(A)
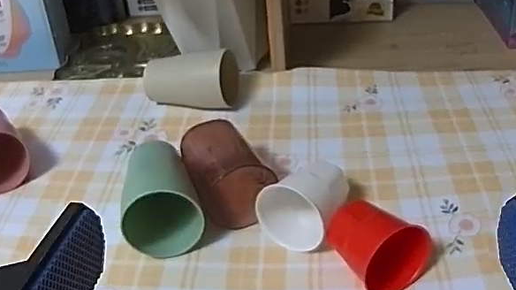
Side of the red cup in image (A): right.
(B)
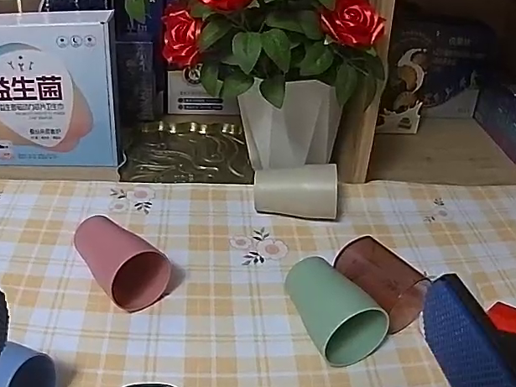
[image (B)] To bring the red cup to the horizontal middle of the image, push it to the right.
